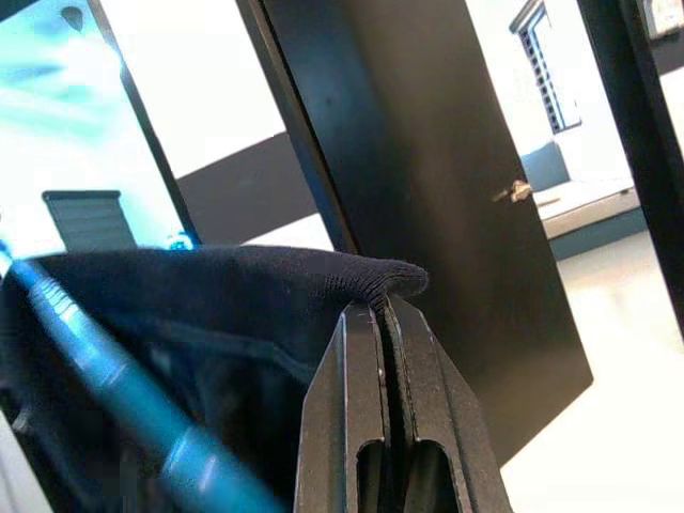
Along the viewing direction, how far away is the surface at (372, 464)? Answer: roughly 0.064 m
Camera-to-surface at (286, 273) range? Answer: roughly 0.118 m
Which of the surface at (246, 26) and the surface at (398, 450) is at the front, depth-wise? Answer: the surface at (398, 450)
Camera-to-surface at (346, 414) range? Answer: roughly 0.068 m
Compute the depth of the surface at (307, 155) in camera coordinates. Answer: roughly 0.996 m
